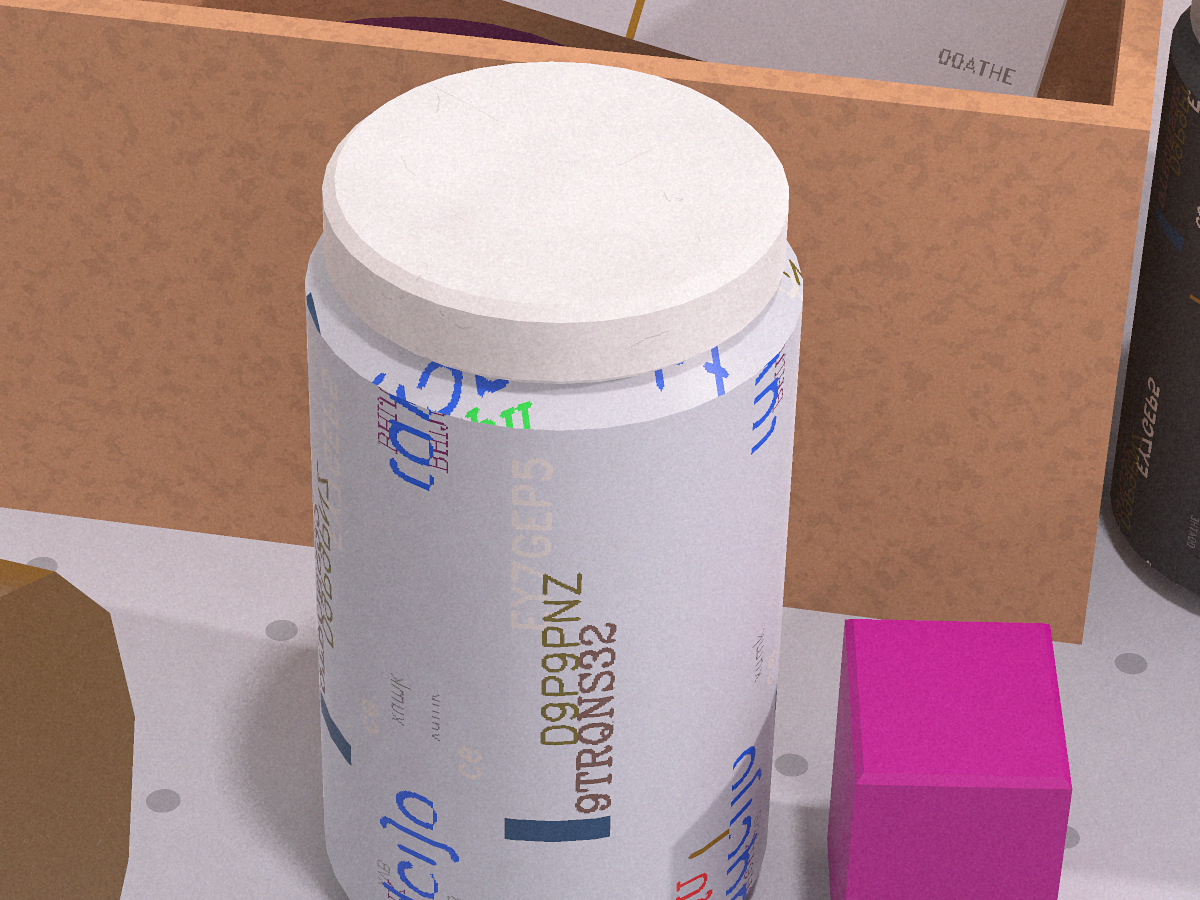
When the jar at (x=550, y=488) and the point at (x=1061, y=65) are compared by camera distance, the farther is the point at (x=1061, y=65).
Of the point at (x=313, y=214) and the point at (x=431, y=295), the lower depth value goes to the point at (x=431, y=295).
As the crow flies, the jar at (x=550, y=488) to the point at (x=297, y=187) is 13.9 cm.
Going straight from the block at (x=948, y=763) to the point at (x=313, y=214) covers 16.9 cm.
